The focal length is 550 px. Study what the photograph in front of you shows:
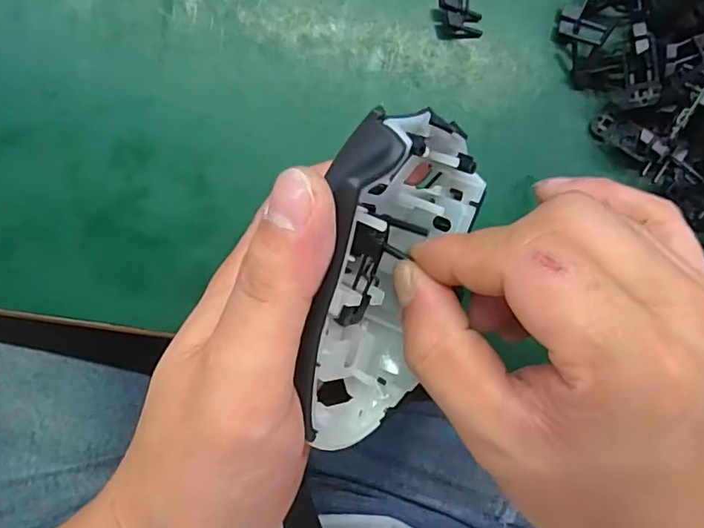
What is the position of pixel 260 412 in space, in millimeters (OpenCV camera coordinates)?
(-25, 40, 150)

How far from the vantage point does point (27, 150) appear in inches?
11.22

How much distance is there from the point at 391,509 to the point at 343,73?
28.9cm

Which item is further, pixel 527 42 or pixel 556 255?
pixel 527 42

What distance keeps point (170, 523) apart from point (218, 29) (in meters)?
0.234

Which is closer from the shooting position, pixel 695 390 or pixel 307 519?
pixel 695 390

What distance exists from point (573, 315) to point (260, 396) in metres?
0.086

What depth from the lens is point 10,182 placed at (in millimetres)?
286

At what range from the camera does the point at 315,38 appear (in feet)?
0.953

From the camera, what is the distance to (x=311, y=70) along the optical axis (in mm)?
292

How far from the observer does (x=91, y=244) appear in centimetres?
29.1

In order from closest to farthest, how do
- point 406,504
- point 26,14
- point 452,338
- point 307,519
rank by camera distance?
point 452,338 → point 26,14 → point 307,519 → point 406,504

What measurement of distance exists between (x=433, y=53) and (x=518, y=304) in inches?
7.58

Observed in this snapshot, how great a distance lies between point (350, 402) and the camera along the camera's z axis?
0.207 metres

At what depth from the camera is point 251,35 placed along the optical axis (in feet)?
0.944

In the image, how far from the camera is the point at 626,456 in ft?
0.467

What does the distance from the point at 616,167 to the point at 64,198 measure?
0.300 metres

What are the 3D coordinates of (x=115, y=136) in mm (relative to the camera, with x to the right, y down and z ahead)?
(-120, -65, 287)

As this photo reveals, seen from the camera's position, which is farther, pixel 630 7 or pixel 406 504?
pixel 406 504

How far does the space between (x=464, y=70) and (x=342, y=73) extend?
0.221 feet

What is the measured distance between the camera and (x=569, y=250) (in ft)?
0.486

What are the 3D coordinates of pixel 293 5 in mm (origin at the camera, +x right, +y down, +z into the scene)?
(-30, -135, 288)

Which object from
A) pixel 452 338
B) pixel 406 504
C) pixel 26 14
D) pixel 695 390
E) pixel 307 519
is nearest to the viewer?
pixel 695 390
